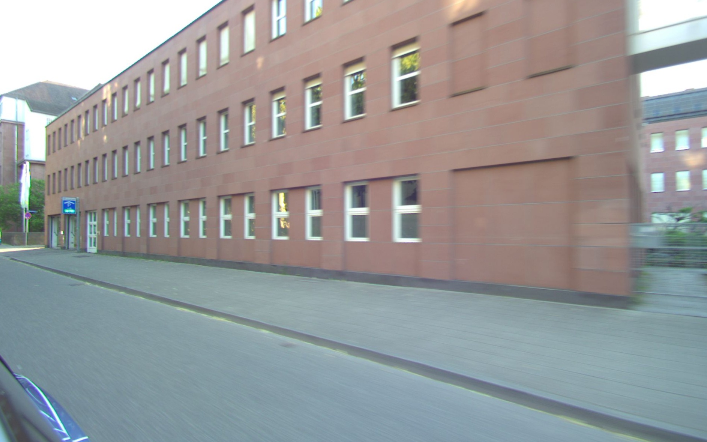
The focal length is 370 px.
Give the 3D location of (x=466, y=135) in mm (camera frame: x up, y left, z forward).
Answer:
(1671, -2276, 7594)

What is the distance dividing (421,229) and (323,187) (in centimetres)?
302

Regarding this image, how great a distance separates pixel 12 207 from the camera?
39.0m

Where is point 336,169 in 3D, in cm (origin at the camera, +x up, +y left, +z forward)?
(132, 44, 978)

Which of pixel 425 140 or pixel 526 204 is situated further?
pixel 425 140

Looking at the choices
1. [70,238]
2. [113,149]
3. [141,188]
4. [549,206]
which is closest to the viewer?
[549,206]

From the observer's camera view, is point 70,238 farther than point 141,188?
Yes

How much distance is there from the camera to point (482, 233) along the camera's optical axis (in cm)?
751

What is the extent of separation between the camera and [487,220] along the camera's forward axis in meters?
7.44

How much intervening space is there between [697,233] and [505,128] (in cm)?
327

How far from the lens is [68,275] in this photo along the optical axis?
41.0 ft

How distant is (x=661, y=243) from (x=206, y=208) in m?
13.9

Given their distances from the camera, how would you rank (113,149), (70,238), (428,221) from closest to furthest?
(428,221) → (113,149) → (70,238)

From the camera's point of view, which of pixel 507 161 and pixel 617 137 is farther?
pixel 507 161

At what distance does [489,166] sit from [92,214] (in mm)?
23930

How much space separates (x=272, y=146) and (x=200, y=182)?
14.1 ft

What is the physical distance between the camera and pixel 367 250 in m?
9.27

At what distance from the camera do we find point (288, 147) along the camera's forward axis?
11.0 metres

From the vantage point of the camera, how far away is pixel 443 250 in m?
7.87

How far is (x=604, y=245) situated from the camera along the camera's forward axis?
6.17 meters

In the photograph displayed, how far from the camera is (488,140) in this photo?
7.34m

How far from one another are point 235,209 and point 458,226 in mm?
8079

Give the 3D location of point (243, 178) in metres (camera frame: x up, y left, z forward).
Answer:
(1.39, 3.68, 12.39)
